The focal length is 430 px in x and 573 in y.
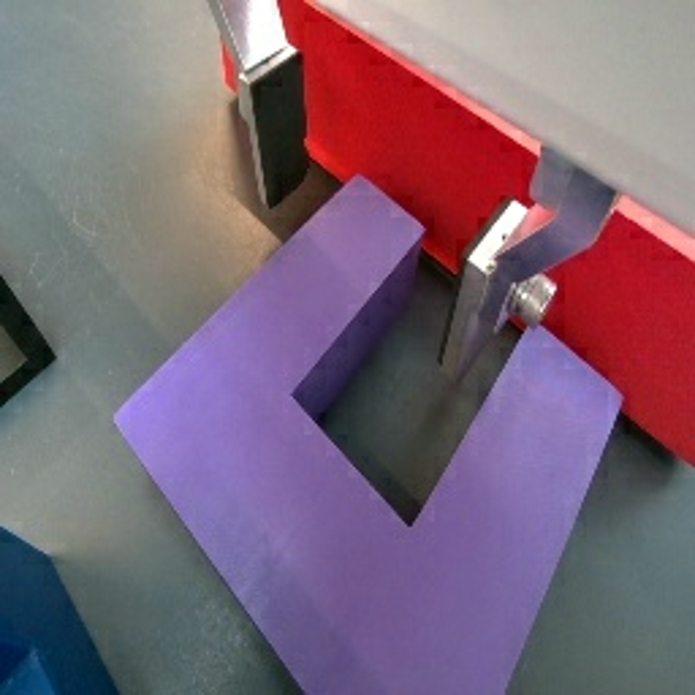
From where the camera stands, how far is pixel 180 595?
0.386 feet

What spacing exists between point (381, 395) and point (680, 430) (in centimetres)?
9.5

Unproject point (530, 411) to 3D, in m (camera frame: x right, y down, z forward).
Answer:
(0.052, 0.013, 0.116)

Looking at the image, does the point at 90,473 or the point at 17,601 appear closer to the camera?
the point at 17,601

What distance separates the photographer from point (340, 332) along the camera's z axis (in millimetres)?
123

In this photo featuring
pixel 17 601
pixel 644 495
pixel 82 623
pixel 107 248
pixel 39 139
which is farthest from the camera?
pixel 39 139

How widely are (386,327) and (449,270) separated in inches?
1.43

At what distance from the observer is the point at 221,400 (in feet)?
0.364

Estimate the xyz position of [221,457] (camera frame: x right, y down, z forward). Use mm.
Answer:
(-29, 20, 104)

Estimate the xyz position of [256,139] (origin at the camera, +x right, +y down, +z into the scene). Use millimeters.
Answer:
(-31, -58, 158)

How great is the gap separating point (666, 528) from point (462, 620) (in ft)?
0.292

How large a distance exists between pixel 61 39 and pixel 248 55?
15.0 centimetres

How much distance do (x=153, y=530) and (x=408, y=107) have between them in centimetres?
13.1

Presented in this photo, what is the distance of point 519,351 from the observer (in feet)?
0.407

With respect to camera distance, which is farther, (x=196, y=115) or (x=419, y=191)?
(x=196, y=115)

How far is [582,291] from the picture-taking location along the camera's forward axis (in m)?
0.134

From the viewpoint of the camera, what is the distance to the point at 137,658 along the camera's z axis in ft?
0.363

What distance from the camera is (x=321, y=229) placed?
0.139m

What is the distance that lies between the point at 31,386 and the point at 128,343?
1.26 inches

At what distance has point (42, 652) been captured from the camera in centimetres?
8.3

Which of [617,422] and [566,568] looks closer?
[566,568]

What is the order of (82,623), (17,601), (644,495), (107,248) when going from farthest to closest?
(107,248) > (644,495) > (82,623) > (17,601)

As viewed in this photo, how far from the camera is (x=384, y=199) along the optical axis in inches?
5.77
